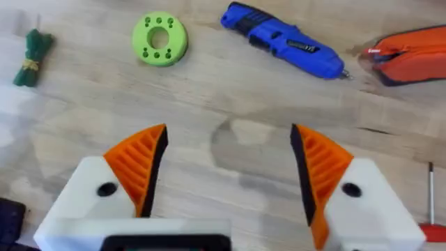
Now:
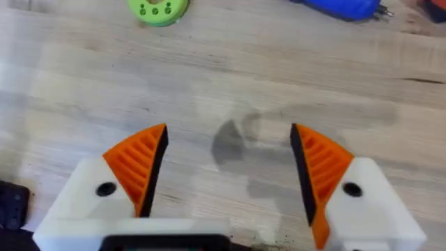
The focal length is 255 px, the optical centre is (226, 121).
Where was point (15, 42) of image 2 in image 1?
[20, 67]
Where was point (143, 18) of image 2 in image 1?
[146, 60]
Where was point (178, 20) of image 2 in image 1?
[175, 63]
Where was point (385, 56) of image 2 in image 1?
[346, 109]
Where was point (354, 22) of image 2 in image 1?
[323, 79]
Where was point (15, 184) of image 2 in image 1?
[11, 200]
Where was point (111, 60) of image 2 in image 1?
[112, 92]
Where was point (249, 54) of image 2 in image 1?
[237, 98]
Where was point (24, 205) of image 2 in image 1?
[19, 220]
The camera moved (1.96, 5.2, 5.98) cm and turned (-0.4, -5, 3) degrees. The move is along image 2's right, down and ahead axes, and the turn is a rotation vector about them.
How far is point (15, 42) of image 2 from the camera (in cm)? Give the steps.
Match in image 1: (20, 67)
Lens distortion: small
Corrected for the turn = (20, 67) rotated by (0.4, 5, -3) degrees = (52, 78)
Shift in x = 52 - 15 = 37 px
Pixels from centre = 52 - 226 = -174 px
Depth = (focal length * move right - pixels from centre * move ahead) / shift = (255 * 1.96 - (-174) * 5.98) / 37 = (499.8 - (-1040.52)) / 37 = 1540.32 / 37 = 41.6 cm
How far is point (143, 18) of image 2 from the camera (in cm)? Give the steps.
Match in image 1: (146, 60)
Lens distortion: small
Corrected for the turn = (146, 60) rotated by (0.4, 5, -3) degrees = (167, 63)
Shift in y = 63 - 18 = 45 px
Pixels from centre = 63 - 121 = -58 px
Depth = (focal length * move down - pixels from centre * move ahead) / shift = (255 * 5.2 - (-58) * 5.98) / 45 = (1326 - (-346.84)) / 45 = 1672.84 / 45 = 37.2 cm
